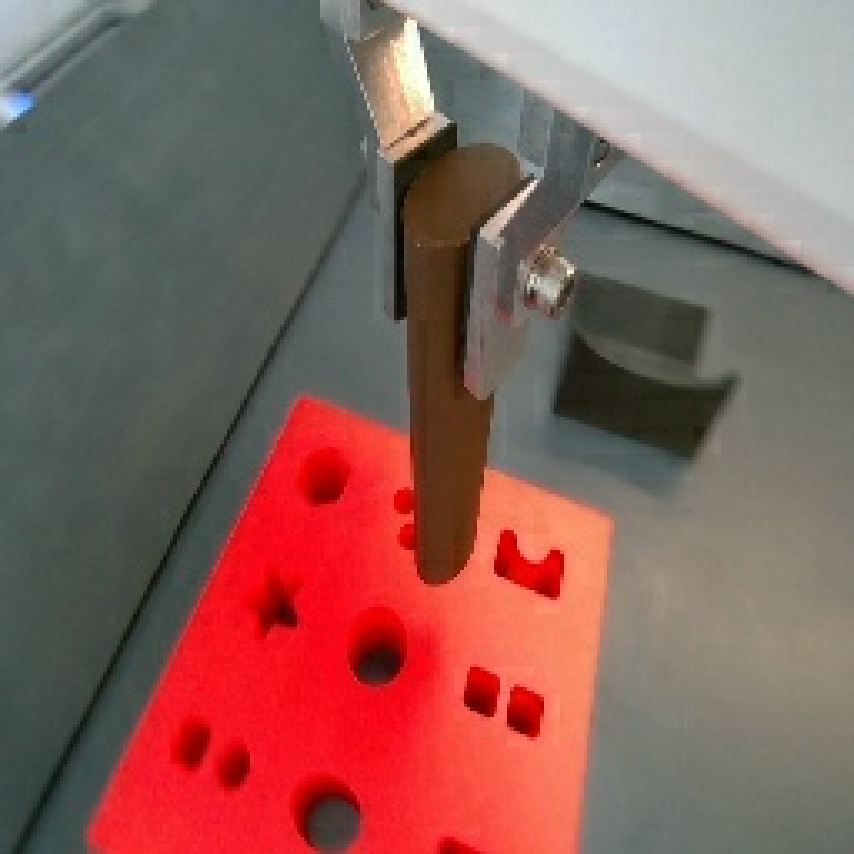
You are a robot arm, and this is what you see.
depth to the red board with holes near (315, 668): 296 millimetres
